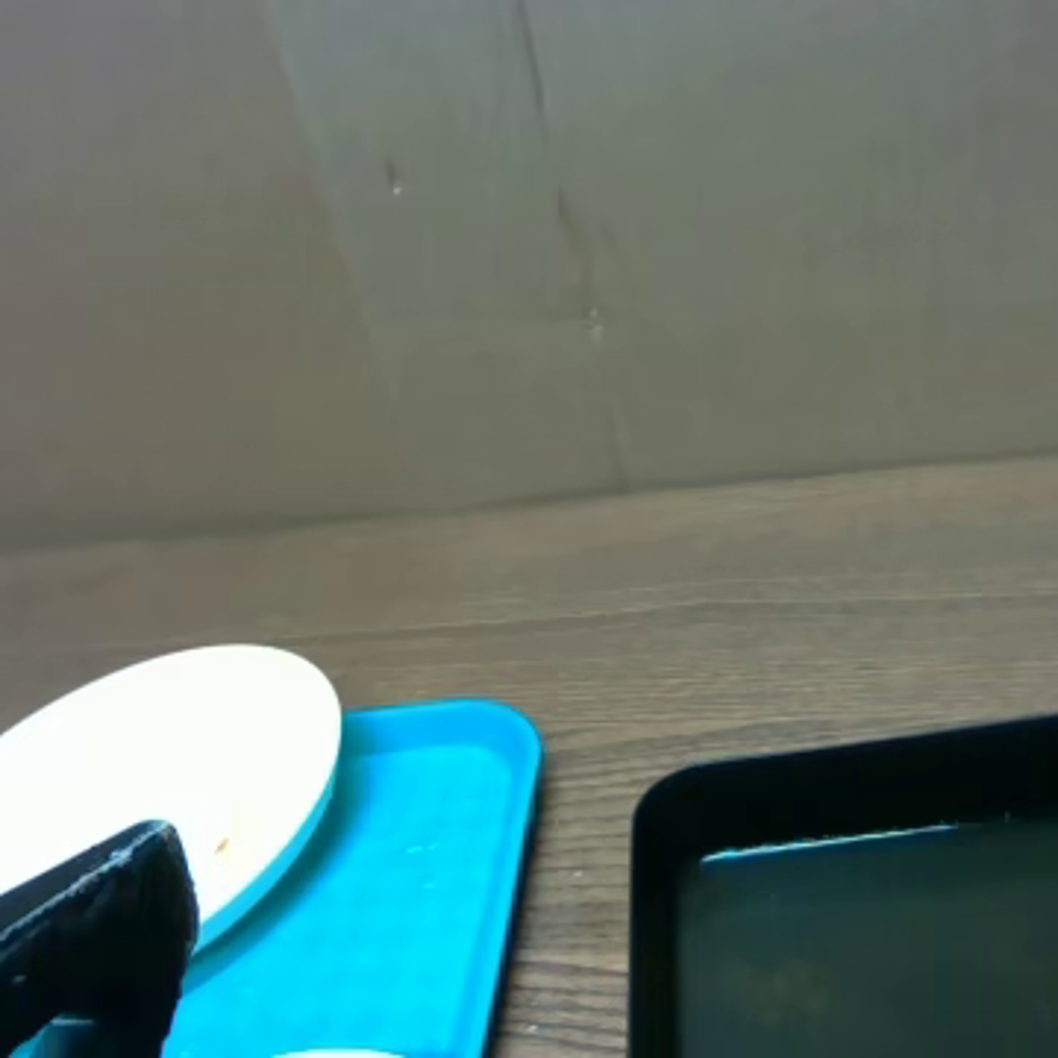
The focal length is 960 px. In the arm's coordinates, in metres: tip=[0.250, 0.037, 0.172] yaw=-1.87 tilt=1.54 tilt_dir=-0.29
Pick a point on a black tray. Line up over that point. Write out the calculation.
Black tray: at (889, 886)
Spot straight below the gripper: below the image
Offset right in the image ≈ 0.048 m
Offset up in the image ≈ 0.158 m
Image right, in the arm's axes = (cos(yaw), sin(yaw)) = (cos(-1.87), sin(-1.87)) = (-0.295, -0.956)
Image up, in the arm's axes = (-sin(yaw), cos(yaw)) = (0.956, -0.295)
Move = offset right × image right + offset up × image up = 0.048 × (-0.295, -0.956) + 0.158 × (0.956, -0.295) = (0.137, -0.092) m
Target = tip + move = (0.250, 0.037) + (0.137, -0.092) = (0.387, -0.055) m
Length of the move = √(0.137² + (-0.092)²) = 0.165 m
Lined up to begin with (within 0.02 m)? 0.165 ≥ 0.02, so no
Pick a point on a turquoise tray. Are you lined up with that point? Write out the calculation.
Turquoise tray: at (421, 856)
Spot straight below the gripper: below the image
Offset right in the image ≈ -0.122 m
Offset up in the image ≈ 0.202 m
Image right, in the arm's axes = (cos(yaw), sin(yaw)) = (cos(-1.87), sin(-1.87)) = (-0.295, -0.956)
Image up, in the arm's axes = (-sin(yaw), cos(yaw)) = (0.956, -0.295)
Move = offset right × image right + offset up × image up = -0.122 × (-0.295, -0.956) + 0.202 × (0.956, -0.295) = (0.229, 0.057) m
Target = tip + move = (0.250, 0.037) + (0.229, 0.057) = (0.479, 0.094) m
Length of the move = √(0.229² + 0.057²) = 0.236 m
Lined up (within 0.02 m)? 0.236 ≥ 0.02, so no
